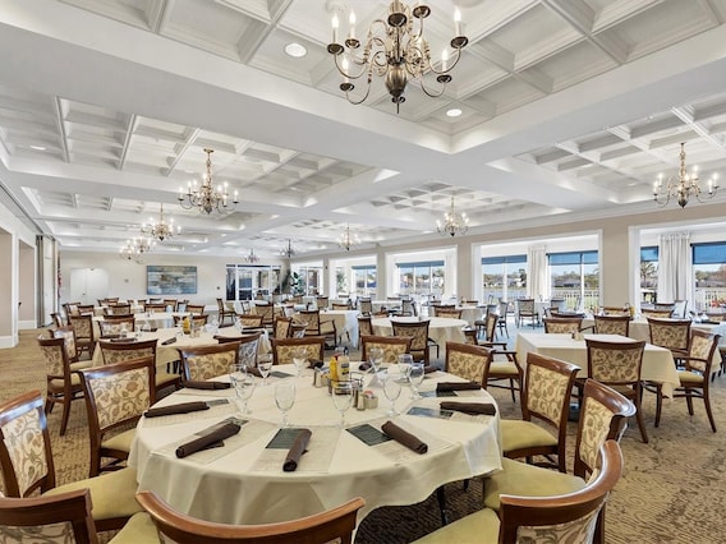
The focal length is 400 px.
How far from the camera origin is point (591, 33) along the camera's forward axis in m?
3.09

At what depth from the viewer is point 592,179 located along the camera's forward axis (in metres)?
7.63

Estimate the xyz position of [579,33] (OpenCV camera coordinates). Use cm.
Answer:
(174, -191, 313)

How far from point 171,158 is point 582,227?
29.2 feet

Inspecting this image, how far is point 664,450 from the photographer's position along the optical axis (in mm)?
3212

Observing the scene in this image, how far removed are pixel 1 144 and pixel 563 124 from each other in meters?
7.11

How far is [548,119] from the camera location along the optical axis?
4.02m

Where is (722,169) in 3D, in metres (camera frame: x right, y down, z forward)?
(6.40, -1.83, 6.82)

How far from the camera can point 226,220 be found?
1219 cm

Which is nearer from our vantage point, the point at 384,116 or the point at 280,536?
the point at 280,536

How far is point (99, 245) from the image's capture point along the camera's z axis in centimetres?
1806

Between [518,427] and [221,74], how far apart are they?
11.8ft

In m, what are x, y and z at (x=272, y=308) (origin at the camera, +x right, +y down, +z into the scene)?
(-2.09, 0.85, 9.41)

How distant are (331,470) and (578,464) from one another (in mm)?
1312

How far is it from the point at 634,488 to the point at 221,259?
21009mm

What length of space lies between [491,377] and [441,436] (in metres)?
2.73

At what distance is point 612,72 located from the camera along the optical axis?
350 centimetres

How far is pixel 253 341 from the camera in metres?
3.79

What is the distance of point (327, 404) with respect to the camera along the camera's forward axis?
6.91 feet

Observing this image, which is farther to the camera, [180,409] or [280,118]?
[280,118]

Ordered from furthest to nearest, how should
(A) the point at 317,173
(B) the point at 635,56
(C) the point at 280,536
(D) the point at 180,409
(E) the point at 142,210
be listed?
(E) the point at 142,210
(A) the point at 317,173
(B) the point at 635,56
(D) the point at 180,409
(C) the point at 280,536

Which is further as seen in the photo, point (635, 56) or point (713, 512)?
point (635, 56)

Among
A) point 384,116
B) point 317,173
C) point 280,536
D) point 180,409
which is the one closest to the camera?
point 280,536
